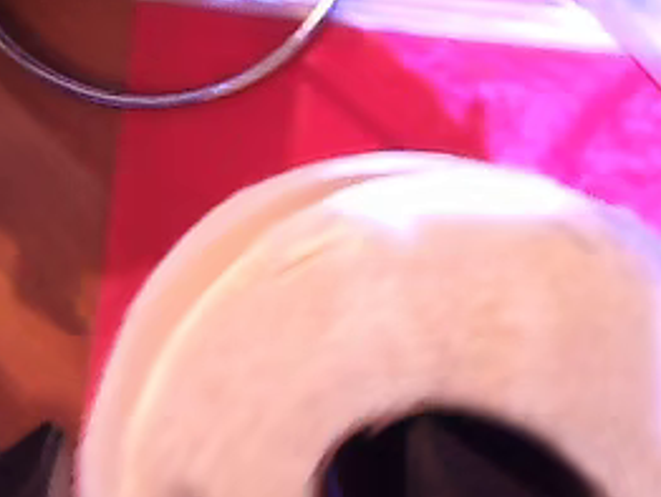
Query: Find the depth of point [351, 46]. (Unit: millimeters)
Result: ~346 millimeters
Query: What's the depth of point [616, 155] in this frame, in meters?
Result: ~0.348 meters
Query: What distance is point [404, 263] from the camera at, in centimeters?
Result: ~13.7 centimeters
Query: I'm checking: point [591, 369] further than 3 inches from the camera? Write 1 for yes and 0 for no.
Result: 1
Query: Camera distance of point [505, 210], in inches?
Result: ~5.4 inches
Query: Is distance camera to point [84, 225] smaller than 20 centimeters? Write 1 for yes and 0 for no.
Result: 0
